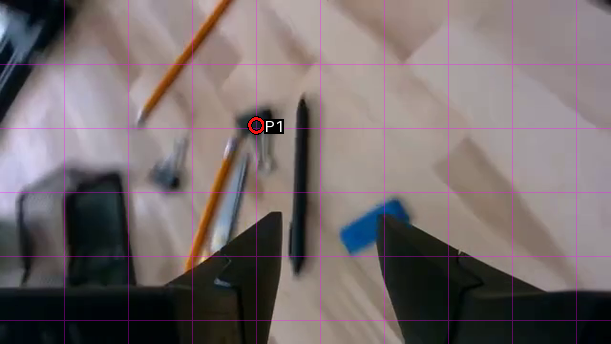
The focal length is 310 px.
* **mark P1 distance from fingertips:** 183 mm.
